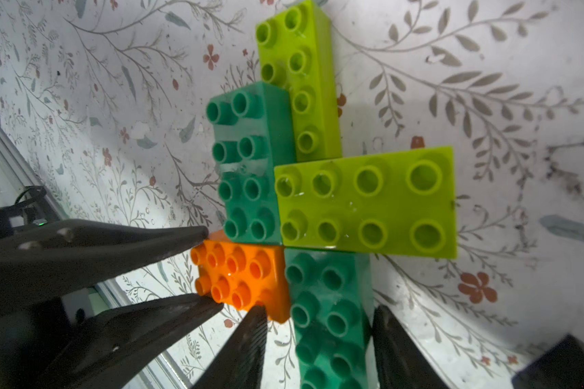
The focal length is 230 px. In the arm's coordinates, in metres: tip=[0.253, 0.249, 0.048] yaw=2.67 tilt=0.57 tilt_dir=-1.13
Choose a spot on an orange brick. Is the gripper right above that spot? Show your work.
Orange brick: pixel (241, 269)
Spot straight below the gripper: (321, 320)
Error right in the picture ≈ -0.039 m
Error up in the picture ≈ 0.014 m
Picture right, in the arm's axes = (cos(yaw), sin(yaw)) = (cos(2.67), sin(2.67)) = (-0.891, 0.454)
Picture up, in the arm's axes = (-sin(yaw), cos(yaw)) = (-0.454, -0.891)
Move = error right * picture right + error up * picture up = -0.039 * (-0.891, 0.454) + 0.014 * (-0.454, -0.891) = (0.028, -0.030) m
Goal = tip + move = (0.253, 0.249) + (0.028, -0.030) = (0.281, 0.219) m
Distance to move = sqrt(0.028^2 + (-0.030)^2) = 0.041 m
Lined up (within 0.02 m)? 0.041 >= 0.02, so no
